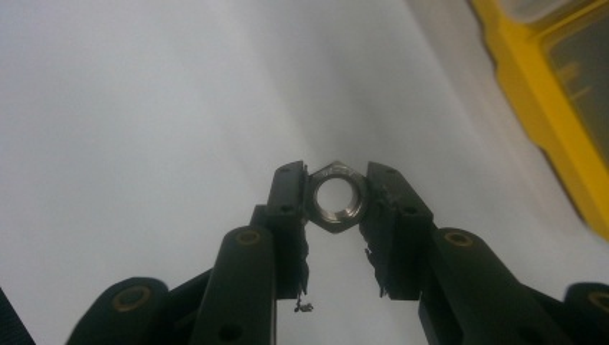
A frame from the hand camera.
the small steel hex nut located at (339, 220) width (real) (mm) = 18
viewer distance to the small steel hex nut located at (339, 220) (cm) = 8.9
